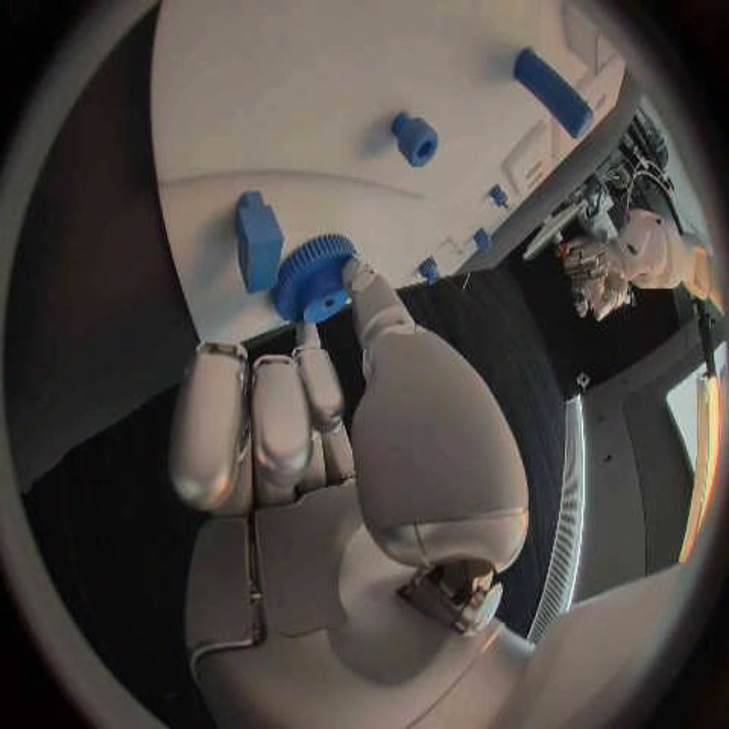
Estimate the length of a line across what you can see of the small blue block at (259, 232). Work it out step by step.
Physical size ≈ 3.2 cm
Edges: (256, 192), (264, 291)
Size in the image = sqrt((264 - 256)^2 + (291 - 192)^2) = 99 px
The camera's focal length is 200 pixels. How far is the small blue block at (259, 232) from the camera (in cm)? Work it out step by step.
Depth = focal length * physical size / size in the image = 200 * 3.2 / 99 = 6.5 cm
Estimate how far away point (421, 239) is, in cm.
17.4
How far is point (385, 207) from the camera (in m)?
0.113
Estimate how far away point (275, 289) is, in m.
0.113
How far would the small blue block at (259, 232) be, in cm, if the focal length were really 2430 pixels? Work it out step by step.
Depth = focal length * physical size / size in the image = 2430 * 3.2 / 99 = 78.5 cm
